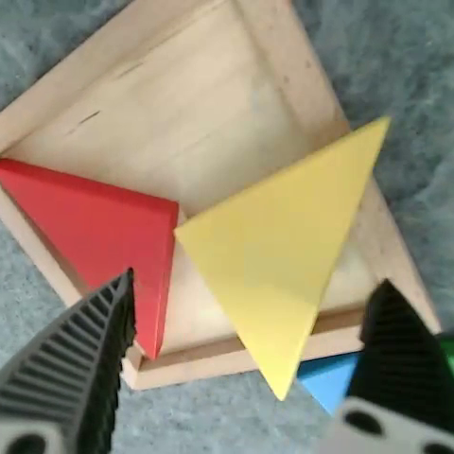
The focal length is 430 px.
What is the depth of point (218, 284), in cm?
13.1
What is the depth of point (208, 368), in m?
0.169
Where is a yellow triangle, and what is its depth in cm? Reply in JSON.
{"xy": [283, 237], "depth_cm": 11.6}
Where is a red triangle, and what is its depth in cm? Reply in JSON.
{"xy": [90, 222], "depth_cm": 14.9}
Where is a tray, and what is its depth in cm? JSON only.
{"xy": [165, 85], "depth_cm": 12.5}
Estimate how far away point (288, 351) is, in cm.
13.3
